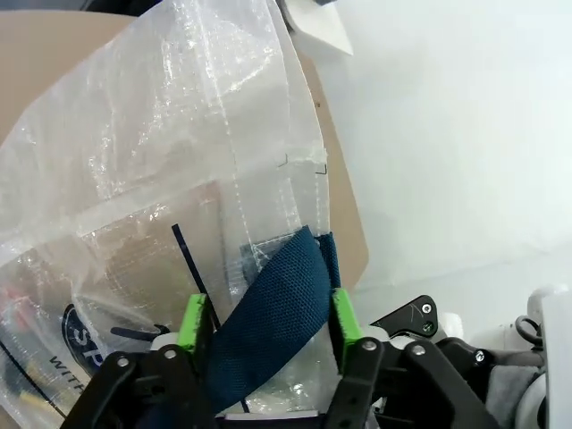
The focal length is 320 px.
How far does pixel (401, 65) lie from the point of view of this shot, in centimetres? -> 122.2
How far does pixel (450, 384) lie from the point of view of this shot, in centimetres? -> 8.0
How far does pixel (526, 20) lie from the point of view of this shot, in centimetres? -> 87.7
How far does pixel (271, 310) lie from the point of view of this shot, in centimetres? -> 12.2
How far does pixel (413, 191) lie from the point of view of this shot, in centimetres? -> 138.2
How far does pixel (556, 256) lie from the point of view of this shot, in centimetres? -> 115.3
